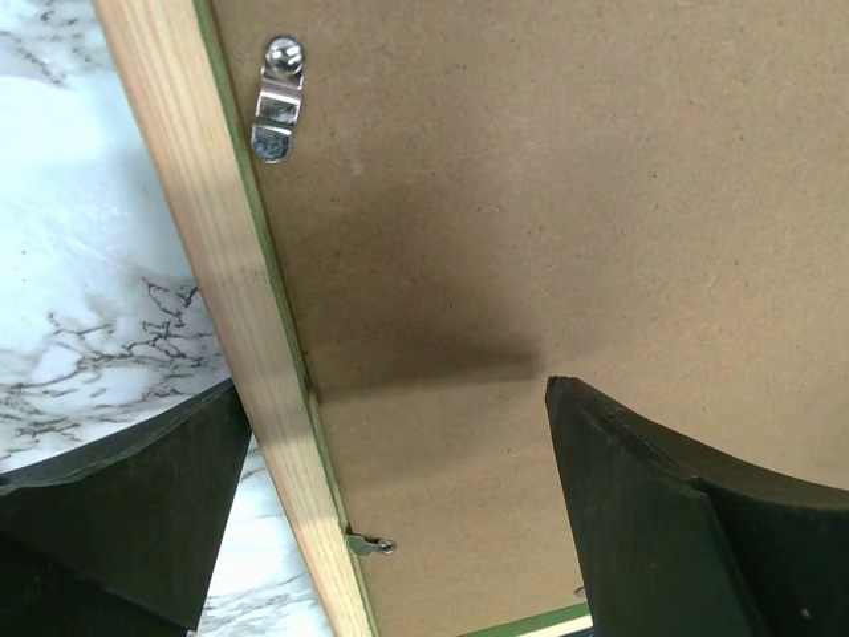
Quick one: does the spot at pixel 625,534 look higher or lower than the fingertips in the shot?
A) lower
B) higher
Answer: A) lower
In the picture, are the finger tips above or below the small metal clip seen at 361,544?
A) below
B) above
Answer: B) above
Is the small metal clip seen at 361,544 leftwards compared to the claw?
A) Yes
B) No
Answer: A) Yes
